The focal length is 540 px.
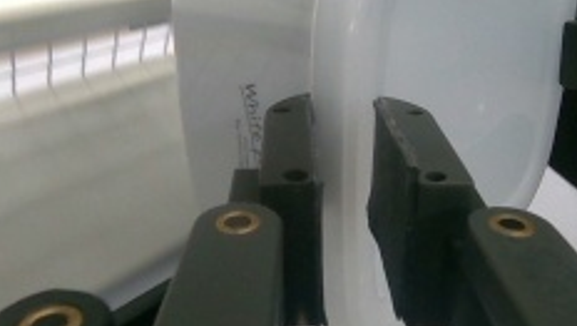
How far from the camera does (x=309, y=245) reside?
3.44 inches

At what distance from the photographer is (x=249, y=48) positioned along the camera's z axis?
162 mm

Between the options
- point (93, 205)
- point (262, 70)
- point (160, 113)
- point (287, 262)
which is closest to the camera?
point (287, 262)

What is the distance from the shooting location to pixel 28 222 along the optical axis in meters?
0.32

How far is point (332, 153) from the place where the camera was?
0.13 m

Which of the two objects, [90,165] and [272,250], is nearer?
[272,250]

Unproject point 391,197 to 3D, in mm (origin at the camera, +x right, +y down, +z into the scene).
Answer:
(18, 6, 95)

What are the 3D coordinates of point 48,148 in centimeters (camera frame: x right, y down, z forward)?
(-15.6, -1.0, 35.6)

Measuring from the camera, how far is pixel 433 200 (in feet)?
0.27

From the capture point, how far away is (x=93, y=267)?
1.021 ft

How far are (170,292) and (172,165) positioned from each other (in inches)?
12.80

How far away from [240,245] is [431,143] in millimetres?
43

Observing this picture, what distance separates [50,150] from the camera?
13.95 inches

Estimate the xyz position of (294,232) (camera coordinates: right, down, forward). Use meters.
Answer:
(0.001, 0.011, 0.086)

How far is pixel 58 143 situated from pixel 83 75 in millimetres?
78

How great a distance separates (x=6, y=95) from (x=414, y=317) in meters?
0.37

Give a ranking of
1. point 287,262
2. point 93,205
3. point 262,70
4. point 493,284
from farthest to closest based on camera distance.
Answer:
1. point 93,205
2. point 262,70
3. point 287,262
4. point 493,284

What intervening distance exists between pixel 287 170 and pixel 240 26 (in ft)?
0.29

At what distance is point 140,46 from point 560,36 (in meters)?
0.36

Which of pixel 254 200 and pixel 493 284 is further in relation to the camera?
pixel 254 200

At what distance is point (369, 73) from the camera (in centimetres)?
12.7

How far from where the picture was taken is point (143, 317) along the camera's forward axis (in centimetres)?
7.1

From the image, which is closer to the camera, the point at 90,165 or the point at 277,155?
the point at 277,155
